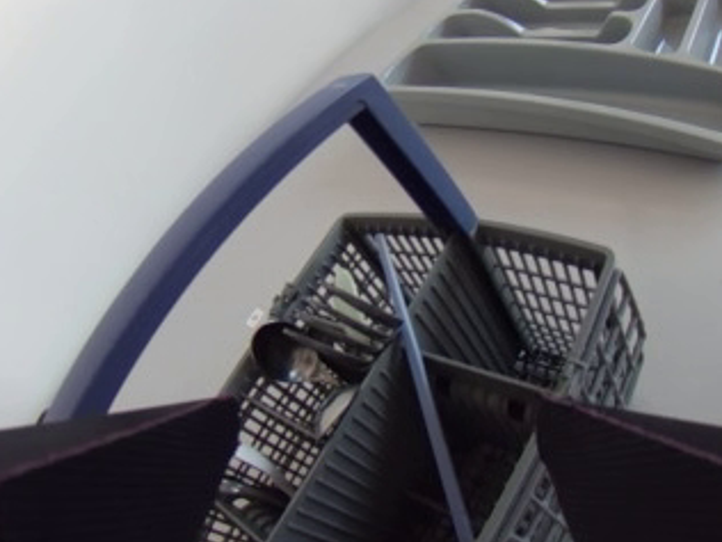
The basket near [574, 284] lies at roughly 8.1 inches from the camera.
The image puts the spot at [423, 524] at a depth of 9.2 inches.
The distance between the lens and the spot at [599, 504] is 2.8 inches.
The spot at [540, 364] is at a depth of 11.0 inches.
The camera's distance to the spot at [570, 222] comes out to 13.6 inches.
